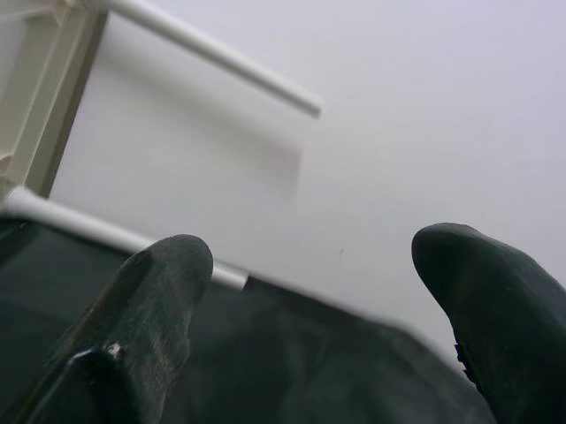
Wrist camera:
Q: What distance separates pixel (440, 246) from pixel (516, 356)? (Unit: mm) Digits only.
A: 32
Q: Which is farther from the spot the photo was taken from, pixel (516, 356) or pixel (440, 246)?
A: pixel (440, 246)
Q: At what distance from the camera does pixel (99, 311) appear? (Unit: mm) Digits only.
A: 62
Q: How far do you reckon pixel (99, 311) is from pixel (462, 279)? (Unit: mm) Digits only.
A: 76
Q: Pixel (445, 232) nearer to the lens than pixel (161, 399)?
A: No.
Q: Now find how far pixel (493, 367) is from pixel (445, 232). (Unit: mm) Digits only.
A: 33
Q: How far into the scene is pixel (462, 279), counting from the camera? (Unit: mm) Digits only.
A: 81
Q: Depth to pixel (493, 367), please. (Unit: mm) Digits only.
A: 70
